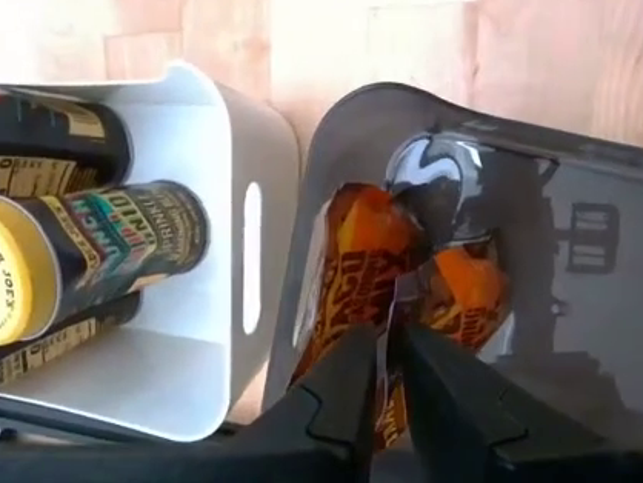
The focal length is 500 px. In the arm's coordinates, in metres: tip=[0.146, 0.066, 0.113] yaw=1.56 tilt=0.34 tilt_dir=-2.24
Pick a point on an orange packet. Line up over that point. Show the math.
Orange packet: at (360, 282)
Where the gripper would land: (438, 268)
Gap right in the picture ≈ -0.013 m
Gap up in the picture ≈ 0.009 m (measured in the arm's xy plane; from this camera angle, the point appears below the landing spot)
Picture right, in the arm's axes = (cos(yaw), sin(yaw)) = (cos(1.56), sin(1.56)) = (0.011, 1.000)
Picture up, in the arm's axes = (-sin(yaw), cos(yaw)) = (-1.000, 0.011)
Move = gap right · picture right + gap up · picture up = -0.013 · (0.011, 1.000) + 0.009 · (-1.000, 0.011) = (-0.009, -0.013) m
Target = tip + move = (0.146, 0.066) + (-0.009, -0.013) = (0.137, 0.053) m
Distance to move = √((-0.009)² + (-0.013)²) = 0.016 m
Lined up to begin with (within 0.02 m)? 0.016 < 0.02, so yes
